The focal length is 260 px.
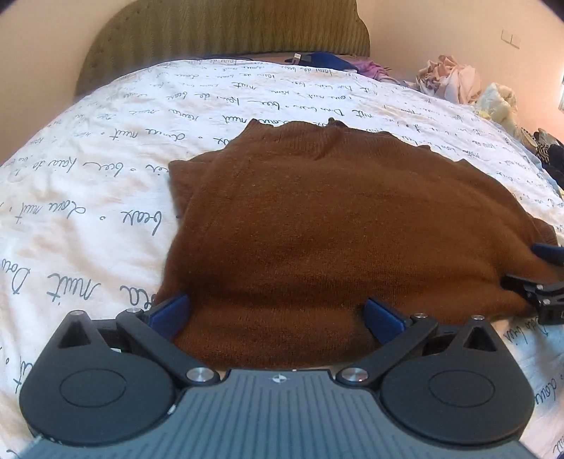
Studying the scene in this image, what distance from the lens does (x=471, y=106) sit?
610 millimetres

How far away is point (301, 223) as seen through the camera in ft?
0.562

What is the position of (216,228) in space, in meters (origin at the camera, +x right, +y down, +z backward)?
(-0.036, -0.005, -0.155)

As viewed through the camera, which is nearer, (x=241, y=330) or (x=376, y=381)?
(x=376, y=381)

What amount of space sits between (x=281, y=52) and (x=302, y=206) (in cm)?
136.2

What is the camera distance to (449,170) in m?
0.290

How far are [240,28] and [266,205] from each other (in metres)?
1.166

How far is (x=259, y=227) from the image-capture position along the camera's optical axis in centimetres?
16.2

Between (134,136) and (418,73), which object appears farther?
(418,73)

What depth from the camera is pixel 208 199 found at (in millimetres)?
172

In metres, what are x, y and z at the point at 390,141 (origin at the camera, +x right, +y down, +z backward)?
(0.149, -0.127, -0.310)

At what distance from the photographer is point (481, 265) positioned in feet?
0.569

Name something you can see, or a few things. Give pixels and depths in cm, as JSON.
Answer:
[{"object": "brown knitted sweater", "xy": [317, 226], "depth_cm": 17.2}]

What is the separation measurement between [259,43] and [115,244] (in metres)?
1.275

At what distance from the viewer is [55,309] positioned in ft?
0.381

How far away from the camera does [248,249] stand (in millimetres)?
152

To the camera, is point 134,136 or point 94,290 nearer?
point 94,290

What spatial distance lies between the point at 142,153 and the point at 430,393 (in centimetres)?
28.6
